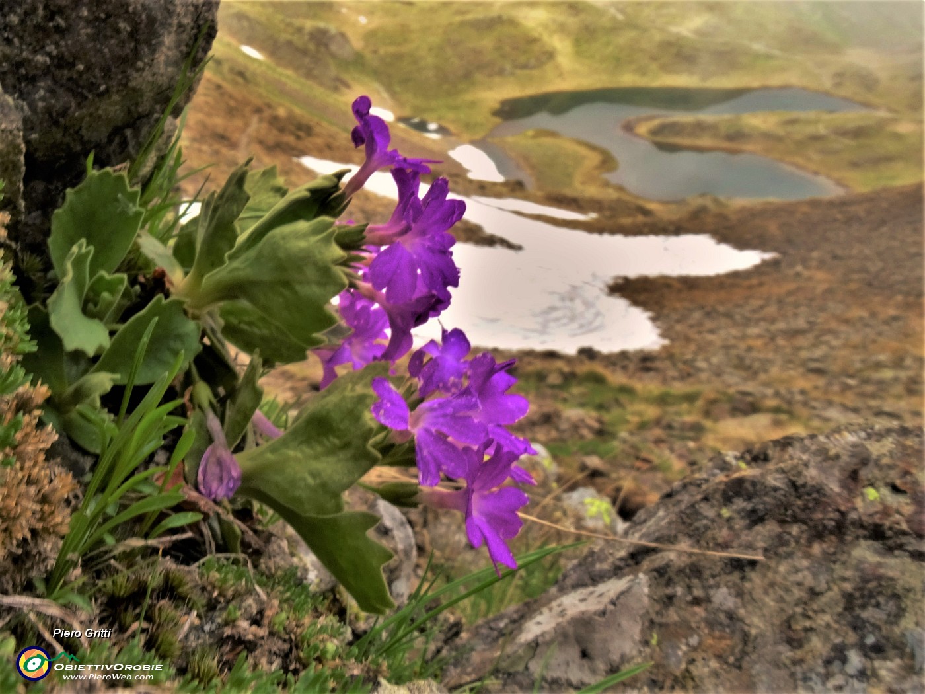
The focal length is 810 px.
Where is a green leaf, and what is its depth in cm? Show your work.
Position in the image: (324, 479)
Edges: (314, 398), (361, 607)
Apparent size = √((361 - 314)² + (607 - 398)²) = 214 px
Actual size ≈ 5.4 cm
Depth = focal length × actual size / apparent size = 810 × 5.4 / 214 = 20.4 cm
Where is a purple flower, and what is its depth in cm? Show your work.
Position in the image: (485, 502)
Edges: (468, 448), (505, 566)
Apparent size = √((505 - 468)² + (566 - 448)²) = 124 px
Actual size ≈ 3.0 cm
Depth = focal length × actual size / apparent size = 810 × 3.0 / 124 = 19.6 cm
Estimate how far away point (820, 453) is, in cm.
26.5
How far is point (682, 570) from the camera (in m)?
0.256
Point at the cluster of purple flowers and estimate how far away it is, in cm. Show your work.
Position in the image: (439, 370)
Edges: (358, 100), (495, 566)
Apparent size = √((495 - 358)² + (566 - 100)²) = 486 px
Actual size ≈ 12.1 cm
Depth = focal length × actual size / apparent size = 810 × 12.1 / 486 = 20.2 cm
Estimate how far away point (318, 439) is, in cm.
20.5
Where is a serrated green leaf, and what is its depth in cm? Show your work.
Position in the image: (285, 279)
Edges: (194, 301), (344, 269)
Apparent size = √((344 - 194)² + (301 - 269)²) = 153 px
Actual size ≈ 3.9 cm
Depth = focal length × actual size / apparent size = 810 × 3.9 / 153 = 20.6 cm
